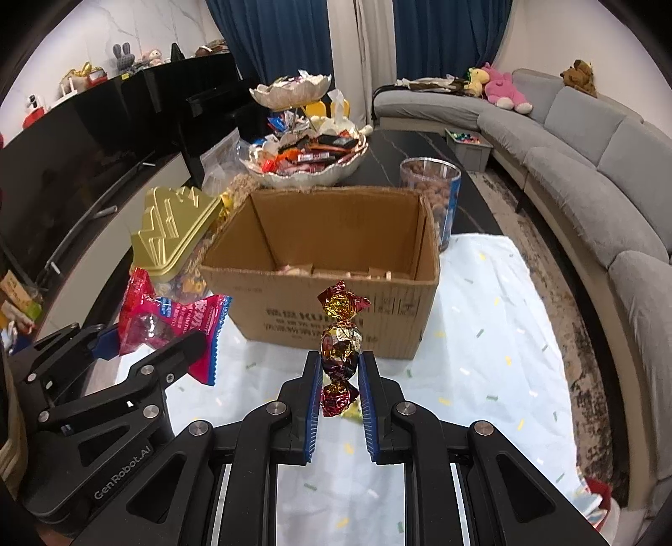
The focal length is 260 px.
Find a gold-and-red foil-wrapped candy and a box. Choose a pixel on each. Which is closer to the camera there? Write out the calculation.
Gold-and-red foil-wrapped candy: at (341, 340), depth ≈ 11.2 cm
Box: at (355, 235), depth ≈ 35.0 cm
Depths: 11.2 < 35.0
Answer: gold-and-red foil-wrapped candy
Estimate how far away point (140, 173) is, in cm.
118.9
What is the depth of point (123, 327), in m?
0.11
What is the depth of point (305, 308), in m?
0.25
